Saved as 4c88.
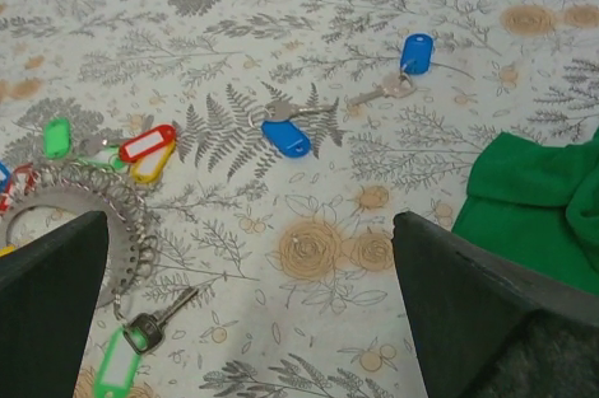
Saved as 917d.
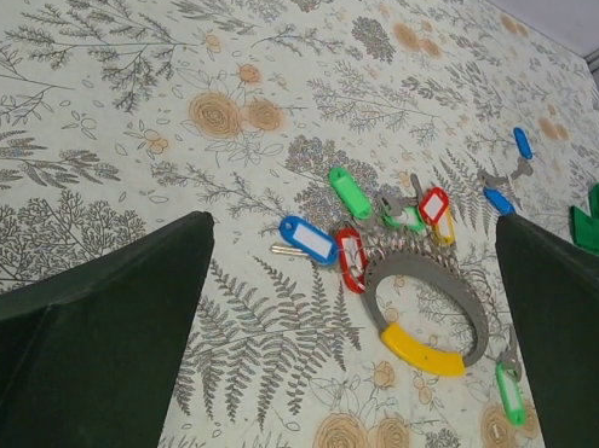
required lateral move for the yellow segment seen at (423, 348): Right
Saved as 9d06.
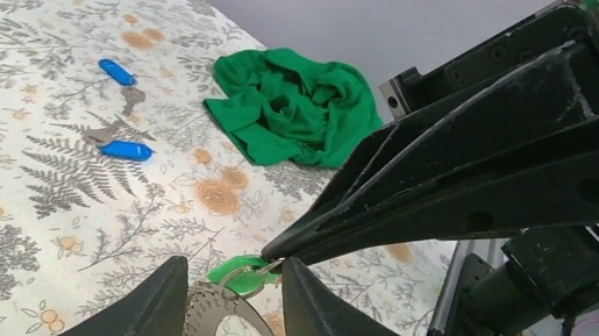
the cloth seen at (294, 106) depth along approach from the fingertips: 0.352 m
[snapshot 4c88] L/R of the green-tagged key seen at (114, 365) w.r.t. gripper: Left
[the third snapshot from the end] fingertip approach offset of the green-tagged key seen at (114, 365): 0.017 m
